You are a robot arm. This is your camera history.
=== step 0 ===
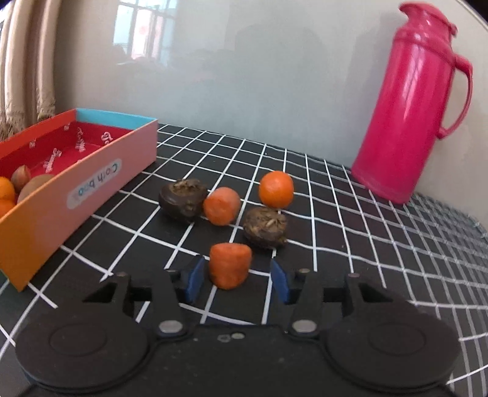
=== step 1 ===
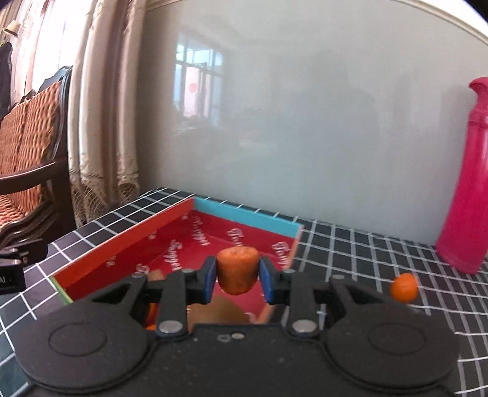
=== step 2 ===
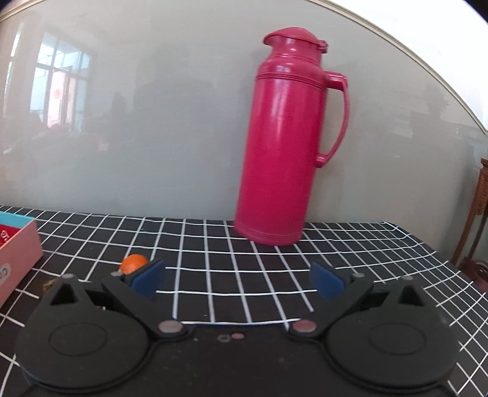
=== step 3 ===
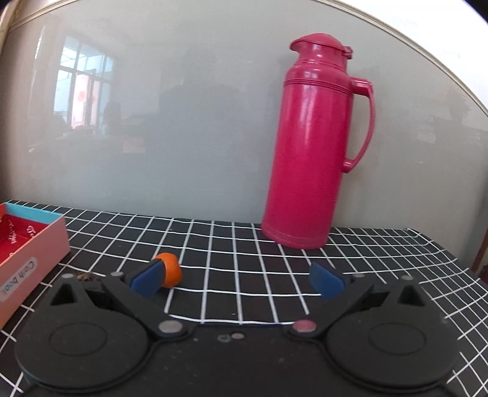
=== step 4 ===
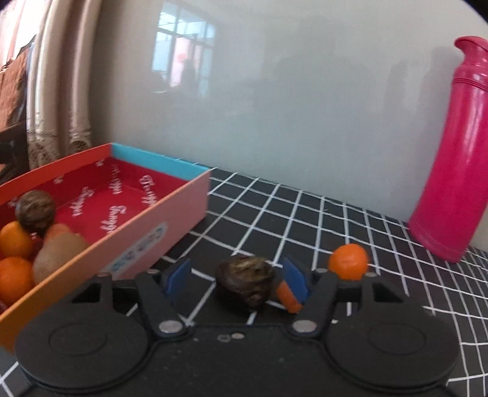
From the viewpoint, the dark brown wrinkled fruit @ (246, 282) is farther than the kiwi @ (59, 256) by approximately 4.7 cm.
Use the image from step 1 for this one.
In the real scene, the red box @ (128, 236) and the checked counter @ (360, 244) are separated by 37.3 cm, point to point.
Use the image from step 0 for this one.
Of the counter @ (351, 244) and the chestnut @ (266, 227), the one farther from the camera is the counter.
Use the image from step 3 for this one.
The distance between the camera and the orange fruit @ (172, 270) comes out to 24.2 cm.
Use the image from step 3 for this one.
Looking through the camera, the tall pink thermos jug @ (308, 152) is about 35.1 cm away.
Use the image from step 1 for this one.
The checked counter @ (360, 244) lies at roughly 36.8 cm from the camera.
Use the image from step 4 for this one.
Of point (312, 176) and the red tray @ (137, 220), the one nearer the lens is the red tray @ (137, 220).
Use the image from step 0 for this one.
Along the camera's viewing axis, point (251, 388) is 3.6 cm out.
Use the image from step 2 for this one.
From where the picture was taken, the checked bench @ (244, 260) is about 33.8 cm away.
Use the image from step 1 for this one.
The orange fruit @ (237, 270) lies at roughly 11.9 cm from the camera.
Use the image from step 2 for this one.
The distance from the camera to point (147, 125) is 39.9 cm.
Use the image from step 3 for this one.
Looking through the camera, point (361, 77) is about 41.1 cm away.
